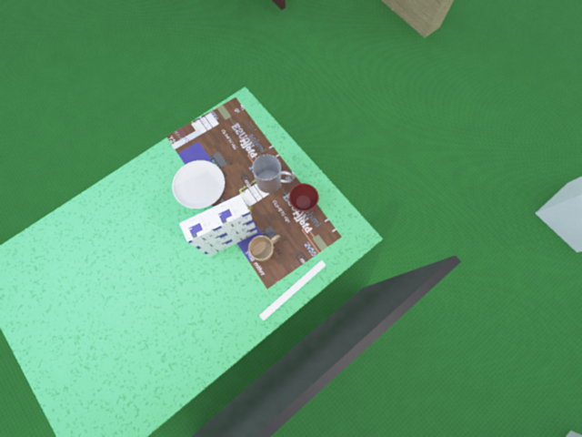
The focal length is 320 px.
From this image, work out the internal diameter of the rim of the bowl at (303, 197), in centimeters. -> roughly 9.0 centimeters
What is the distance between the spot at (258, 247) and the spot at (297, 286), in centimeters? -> roughly 17.5 centimeters
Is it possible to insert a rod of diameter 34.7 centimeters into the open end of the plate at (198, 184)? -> no
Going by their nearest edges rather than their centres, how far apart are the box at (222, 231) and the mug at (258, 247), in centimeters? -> roughly 2.6 centimeters
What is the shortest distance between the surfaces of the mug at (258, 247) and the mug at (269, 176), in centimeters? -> roughly 15.6 centimeters
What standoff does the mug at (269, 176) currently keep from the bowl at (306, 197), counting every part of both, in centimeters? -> roughly 1.8 centimeters
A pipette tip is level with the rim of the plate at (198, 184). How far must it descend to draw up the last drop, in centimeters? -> roughly 1.0 centimeters
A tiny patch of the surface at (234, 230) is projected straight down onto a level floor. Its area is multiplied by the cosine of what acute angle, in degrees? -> roughly 90 degrees
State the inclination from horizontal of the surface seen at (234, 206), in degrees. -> roughly 0 degrees
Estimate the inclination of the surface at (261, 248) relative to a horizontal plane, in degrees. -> roughly 0 degrees
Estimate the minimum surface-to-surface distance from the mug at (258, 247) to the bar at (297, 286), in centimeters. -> roughly 11.2 centimeters
